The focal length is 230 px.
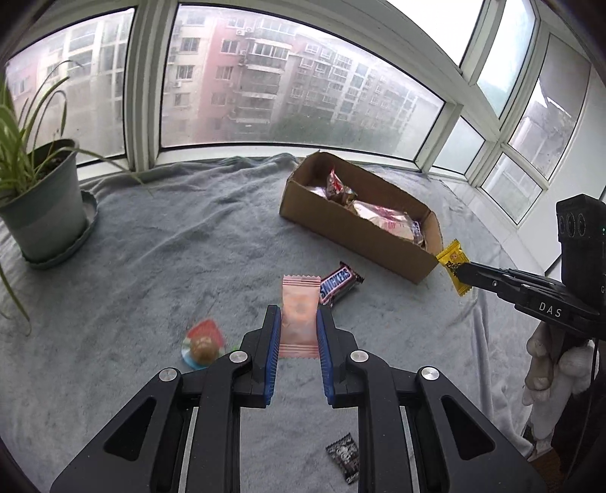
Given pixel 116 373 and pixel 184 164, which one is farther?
pixel 184 164

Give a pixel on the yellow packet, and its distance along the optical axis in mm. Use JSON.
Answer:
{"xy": [453, 265], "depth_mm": 187}

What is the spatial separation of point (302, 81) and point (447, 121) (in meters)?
0.571

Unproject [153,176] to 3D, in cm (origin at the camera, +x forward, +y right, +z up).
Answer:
(32.0, -24.1, 12.5)

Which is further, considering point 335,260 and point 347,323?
point 335,260

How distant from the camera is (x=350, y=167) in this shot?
419 millimetres

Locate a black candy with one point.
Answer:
(345,455)

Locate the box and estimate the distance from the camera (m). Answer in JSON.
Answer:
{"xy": [352, 231], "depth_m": 0.311}

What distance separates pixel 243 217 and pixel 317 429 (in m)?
0.276

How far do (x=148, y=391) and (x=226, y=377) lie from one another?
0.091 ft

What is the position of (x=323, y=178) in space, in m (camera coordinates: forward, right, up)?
(0.445, 0.049, 0.147)

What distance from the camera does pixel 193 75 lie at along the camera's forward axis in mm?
280

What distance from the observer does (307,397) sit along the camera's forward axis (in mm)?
184

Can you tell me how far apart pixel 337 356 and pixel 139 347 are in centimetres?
18.9

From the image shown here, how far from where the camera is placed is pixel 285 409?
0.172 metres

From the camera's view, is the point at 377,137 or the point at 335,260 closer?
the point at 335,260

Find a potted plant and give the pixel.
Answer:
[46, 212]

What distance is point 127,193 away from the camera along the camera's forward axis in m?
0.284

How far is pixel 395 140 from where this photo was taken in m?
0.639

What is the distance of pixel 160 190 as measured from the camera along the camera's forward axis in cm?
30.9

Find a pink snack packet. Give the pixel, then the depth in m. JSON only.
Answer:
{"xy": [299, 316], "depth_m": 0.119}

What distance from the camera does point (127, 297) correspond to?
19.0 cm
